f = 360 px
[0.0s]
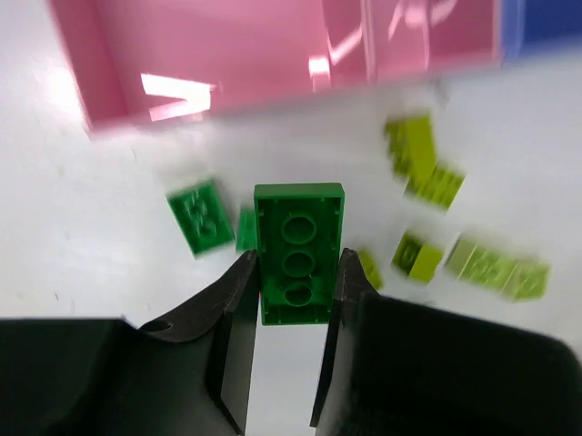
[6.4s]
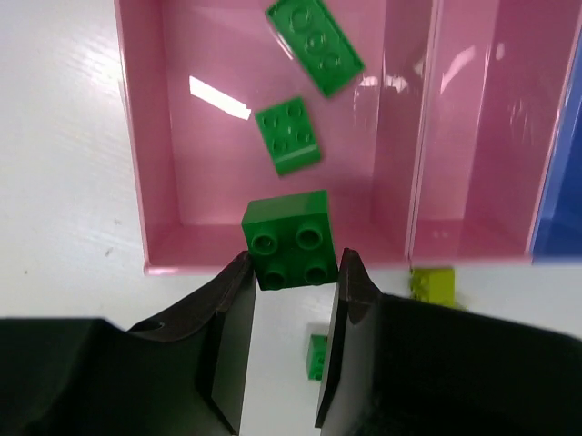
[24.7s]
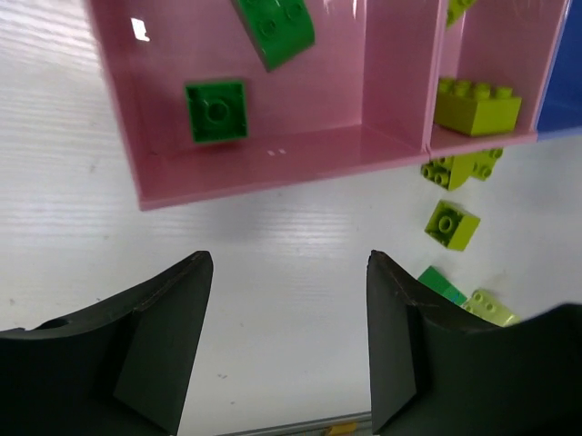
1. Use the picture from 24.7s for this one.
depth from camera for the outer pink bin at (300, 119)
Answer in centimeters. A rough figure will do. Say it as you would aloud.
Twenty-four centimetres.
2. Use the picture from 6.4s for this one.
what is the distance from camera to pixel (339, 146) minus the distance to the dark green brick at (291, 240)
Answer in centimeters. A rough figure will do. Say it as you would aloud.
Twelve centimetres.
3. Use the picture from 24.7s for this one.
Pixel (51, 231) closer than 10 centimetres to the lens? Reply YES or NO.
NO.
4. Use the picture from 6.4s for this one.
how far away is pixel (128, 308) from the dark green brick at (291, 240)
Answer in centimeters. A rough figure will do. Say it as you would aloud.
Twenty centimetres.
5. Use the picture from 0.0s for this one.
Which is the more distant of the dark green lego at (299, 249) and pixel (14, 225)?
Pixel (14, 225).
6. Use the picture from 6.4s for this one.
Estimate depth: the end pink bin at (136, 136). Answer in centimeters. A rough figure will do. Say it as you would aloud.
Eighteen centimetres.
